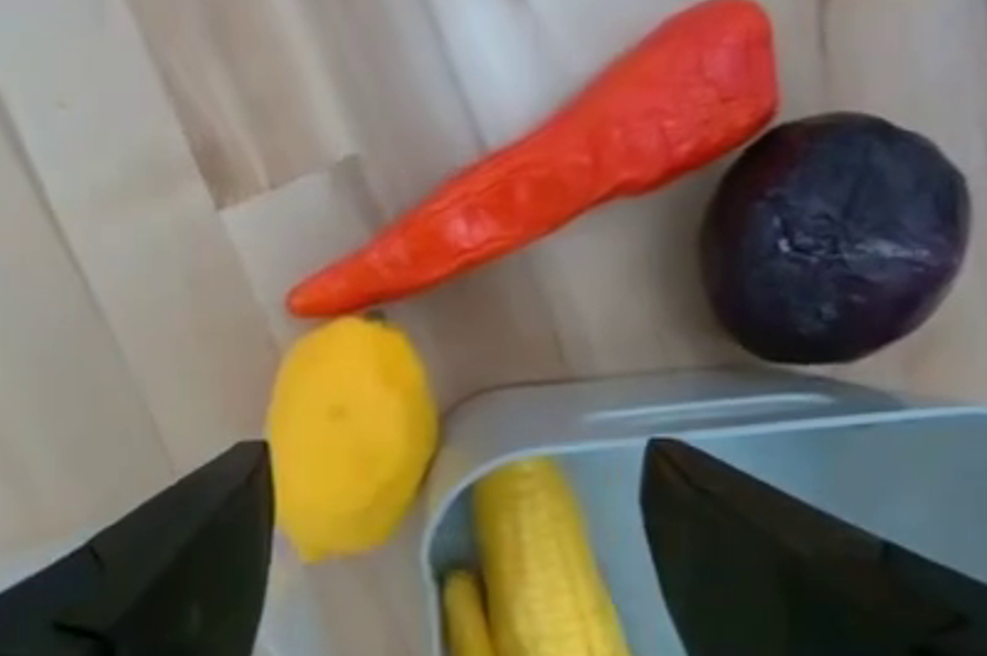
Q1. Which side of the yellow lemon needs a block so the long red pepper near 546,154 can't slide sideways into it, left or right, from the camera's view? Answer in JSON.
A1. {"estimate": "right"}

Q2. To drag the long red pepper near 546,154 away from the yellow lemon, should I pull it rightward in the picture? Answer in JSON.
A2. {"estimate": "yes"}

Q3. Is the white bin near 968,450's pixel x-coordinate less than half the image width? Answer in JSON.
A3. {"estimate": "no"}

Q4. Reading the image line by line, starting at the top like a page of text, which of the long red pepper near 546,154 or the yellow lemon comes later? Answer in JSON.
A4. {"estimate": "the yellow lemon"}

